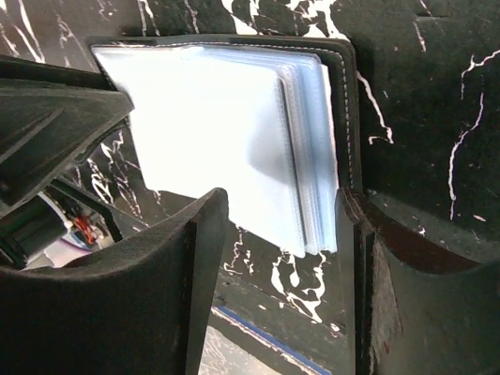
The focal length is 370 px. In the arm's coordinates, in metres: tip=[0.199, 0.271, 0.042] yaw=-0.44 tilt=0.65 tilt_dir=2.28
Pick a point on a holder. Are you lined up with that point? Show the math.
Holder: at (216, 131)
Going straight down, the gripper lands at: (290, 186)
Error right in the image ≈ -0.045 m
Error up in the image ≈ 0.008 m
Image right, in the arm's axes = (cos(yaw), sin(yaw)) = (cos(-0.44), sin(-0.44)) = (0.905, -0.426)
Image up, in the arm's axes = (-sin(yaw), cos(yaw)) = (0.426, 0.905)
Move = error right * image right + error up * image up = -0.045 * (0.905, -0.426) + 0.008 * (0.426, 0.905) = (-0.037, 0.026) m
Target = tip + move = (0.199, 0.271) + (-0.037, 0.026) = (0.162, 0.297) m
Length of the move = sqrt((-0.037)^2 + 0.026^2) = 0.045 m
Lined up (within 0.02 m)? 0.045 >= 0.02, so no
